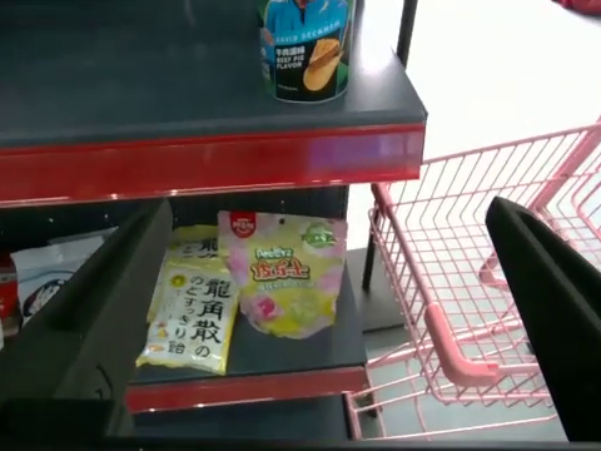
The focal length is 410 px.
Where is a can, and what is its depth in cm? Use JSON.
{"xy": [306, 25], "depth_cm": 25.5}
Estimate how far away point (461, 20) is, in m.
2.847
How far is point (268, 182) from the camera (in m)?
0.290
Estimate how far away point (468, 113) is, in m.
2.084
